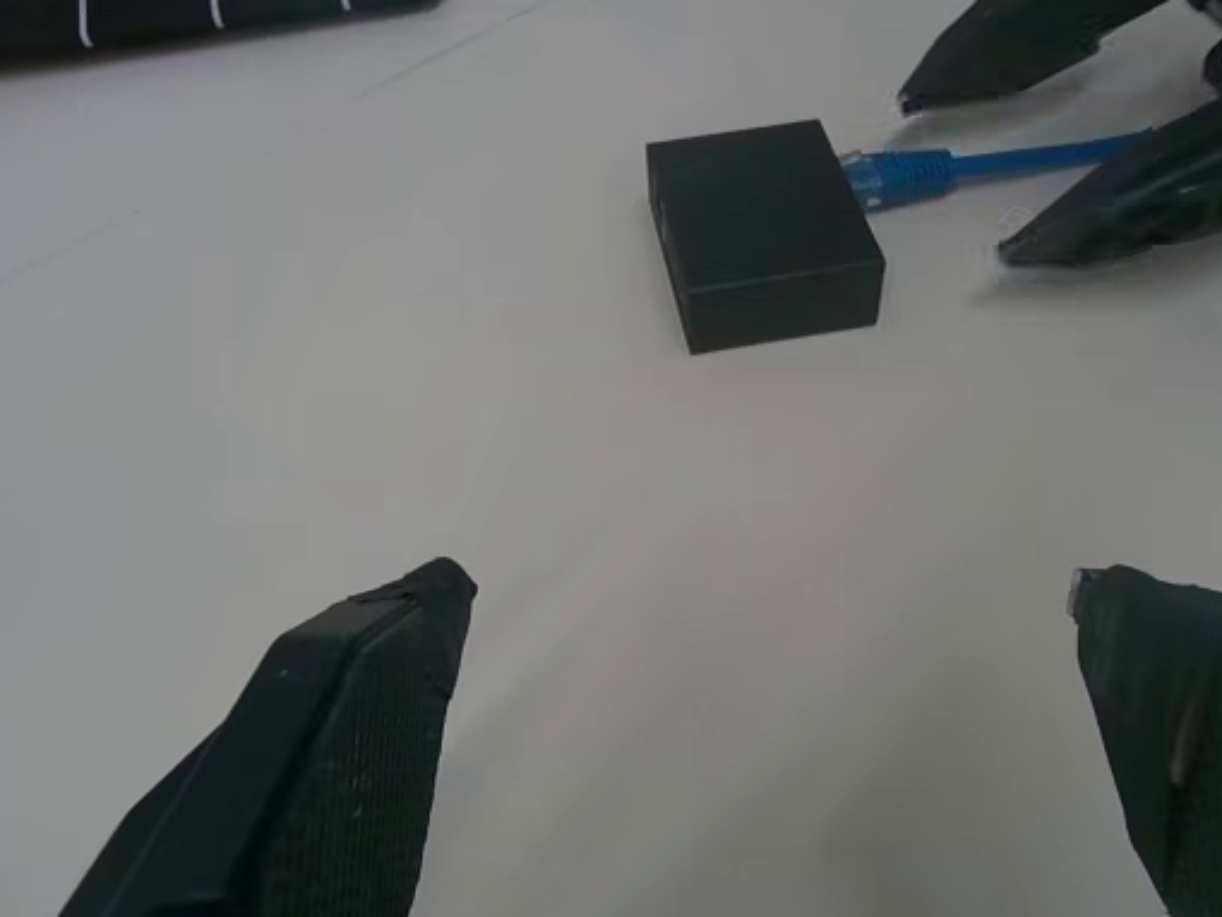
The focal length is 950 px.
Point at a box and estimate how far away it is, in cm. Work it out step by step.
Pixel: (762, 236)
Opposite edges: (662, 251), (866, 217)
Span in pixels = √((866 - 662)² + (251 - 217)²) = 207 px
Physical span ≈ 4.5 cm
Distance = focal length × physical span / span in pixels = 950 × 4.5 / 207 = 20.7 cm
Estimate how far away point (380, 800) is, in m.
0.076
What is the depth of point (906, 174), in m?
0.228
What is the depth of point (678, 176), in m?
0.217
